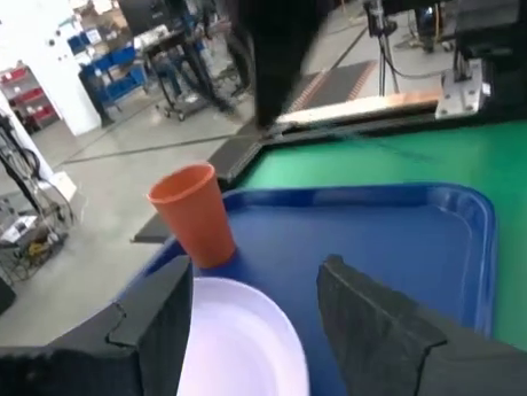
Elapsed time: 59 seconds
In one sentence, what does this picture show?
A gripper is positioned over a blue tray with an orange-red cup and a pale dish, in a cluttered workshop-like room.
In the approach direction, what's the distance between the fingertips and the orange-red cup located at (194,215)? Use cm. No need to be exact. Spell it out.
Twenty-nine centimetres.
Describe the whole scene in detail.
Two dark gripper fingers reach in from the bottom of the view, over a blue tray that holds an orange-red cup and a pale round plate or dish. The tray rests on a green surface. Behind it is a grey floor with cables, equipment and shelves of blue and red bins.
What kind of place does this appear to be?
A workshop or robotics lab
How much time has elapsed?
59 seconds have elapsed.
